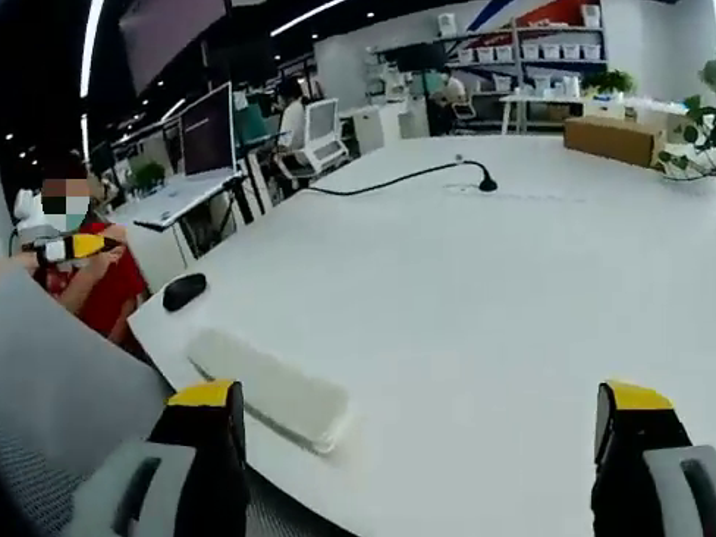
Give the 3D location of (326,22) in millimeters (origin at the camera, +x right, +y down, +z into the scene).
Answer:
(-927, -5131, 5049)

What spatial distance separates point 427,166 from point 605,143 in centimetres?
51.8

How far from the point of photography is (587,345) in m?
0.23

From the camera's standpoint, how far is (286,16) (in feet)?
13.14

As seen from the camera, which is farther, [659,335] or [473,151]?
[473,151]

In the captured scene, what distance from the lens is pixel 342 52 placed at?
5.45m

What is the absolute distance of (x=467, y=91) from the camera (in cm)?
445.0

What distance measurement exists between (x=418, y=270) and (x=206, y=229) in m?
2.60

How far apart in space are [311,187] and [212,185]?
0.31 m

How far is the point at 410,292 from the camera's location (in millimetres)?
375

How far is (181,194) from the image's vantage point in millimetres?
805

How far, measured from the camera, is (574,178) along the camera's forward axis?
1.757ft

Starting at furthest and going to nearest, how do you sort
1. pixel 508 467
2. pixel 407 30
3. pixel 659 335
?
pixel 407 30 → pixel 659 335 → pixel 508 467

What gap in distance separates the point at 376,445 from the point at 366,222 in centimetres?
43.1

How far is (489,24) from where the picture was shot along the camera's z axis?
4.05 m

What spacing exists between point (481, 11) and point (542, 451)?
660.1 centimetres

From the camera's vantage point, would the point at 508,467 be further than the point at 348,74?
No

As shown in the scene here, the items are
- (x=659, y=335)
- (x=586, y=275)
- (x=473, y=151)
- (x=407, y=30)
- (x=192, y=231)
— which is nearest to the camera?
(x=659, y=335)

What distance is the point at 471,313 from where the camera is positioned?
0.32m

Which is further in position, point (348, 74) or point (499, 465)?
point (348, 74)

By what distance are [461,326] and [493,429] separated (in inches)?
4.84

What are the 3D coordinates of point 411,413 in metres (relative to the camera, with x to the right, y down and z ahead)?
(0.041, 0.122, 0.239)

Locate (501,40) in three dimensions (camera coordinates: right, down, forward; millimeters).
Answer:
(2418, -4173, 4062)
